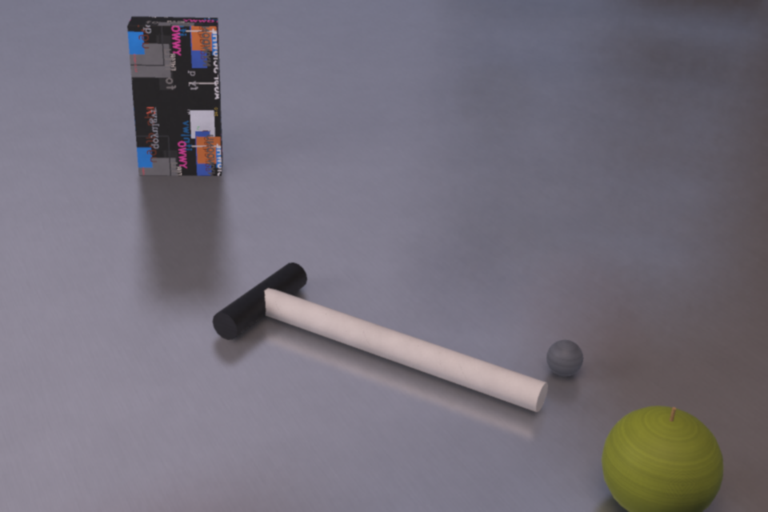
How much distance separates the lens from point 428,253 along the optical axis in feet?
3.38

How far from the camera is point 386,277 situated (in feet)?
3.22

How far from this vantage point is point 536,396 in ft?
2.57

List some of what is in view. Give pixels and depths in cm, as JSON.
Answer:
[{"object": "box", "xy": [176, 95], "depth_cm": 112.8}, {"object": "ball", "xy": [565, 358], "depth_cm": 82.6}]

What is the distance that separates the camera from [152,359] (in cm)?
83.9

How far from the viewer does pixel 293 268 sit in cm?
93.6

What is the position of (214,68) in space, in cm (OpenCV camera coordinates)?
(-19.1, -21.1, 111.8)

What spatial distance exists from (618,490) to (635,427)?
1.74 inches

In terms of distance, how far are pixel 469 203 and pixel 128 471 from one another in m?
0.56

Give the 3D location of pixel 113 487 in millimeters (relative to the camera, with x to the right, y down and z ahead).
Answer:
(-191, 163, 699)

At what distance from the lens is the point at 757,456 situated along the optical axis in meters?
0.76

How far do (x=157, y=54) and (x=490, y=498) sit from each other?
2.133 feet

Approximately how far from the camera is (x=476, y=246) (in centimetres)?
105.1

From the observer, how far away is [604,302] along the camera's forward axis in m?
0.96

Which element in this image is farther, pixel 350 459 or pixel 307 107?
pixel 307 107

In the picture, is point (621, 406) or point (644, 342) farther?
point (644, 342)

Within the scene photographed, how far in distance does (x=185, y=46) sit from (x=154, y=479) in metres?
0.56

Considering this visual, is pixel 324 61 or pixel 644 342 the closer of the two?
pixel 644 342
